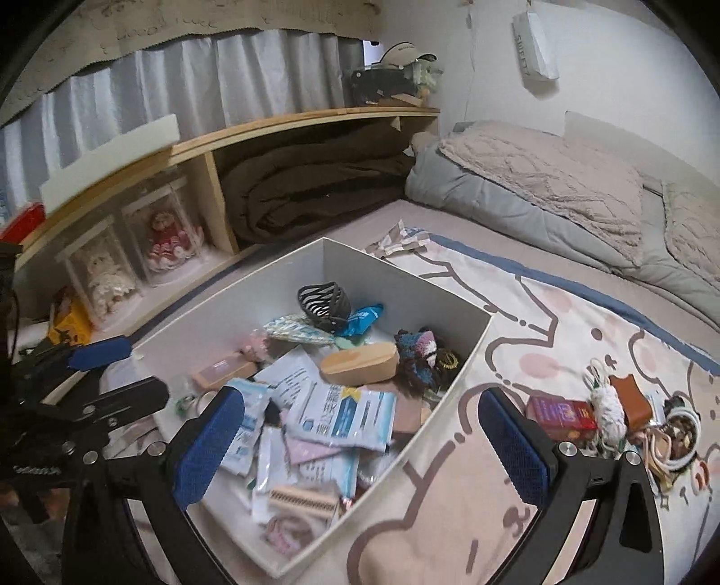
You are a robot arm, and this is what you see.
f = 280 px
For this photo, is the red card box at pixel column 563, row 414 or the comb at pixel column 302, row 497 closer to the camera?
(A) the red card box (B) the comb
B
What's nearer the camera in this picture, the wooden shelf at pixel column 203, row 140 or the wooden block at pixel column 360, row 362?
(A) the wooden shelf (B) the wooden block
B
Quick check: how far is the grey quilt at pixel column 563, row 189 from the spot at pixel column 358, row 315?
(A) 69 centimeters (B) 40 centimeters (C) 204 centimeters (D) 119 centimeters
A
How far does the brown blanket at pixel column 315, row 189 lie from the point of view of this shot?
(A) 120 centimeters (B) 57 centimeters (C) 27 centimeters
B
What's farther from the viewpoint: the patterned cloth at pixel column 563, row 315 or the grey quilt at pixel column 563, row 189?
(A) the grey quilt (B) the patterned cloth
A
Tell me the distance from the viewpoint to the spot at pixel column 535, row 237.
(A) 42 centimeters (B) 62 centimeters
B
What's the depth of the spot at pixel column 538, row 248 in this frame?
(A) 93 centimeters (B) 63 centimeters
B
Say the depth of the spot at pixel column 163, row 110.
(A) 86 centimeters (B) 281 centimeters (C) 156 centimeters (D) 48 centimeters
D
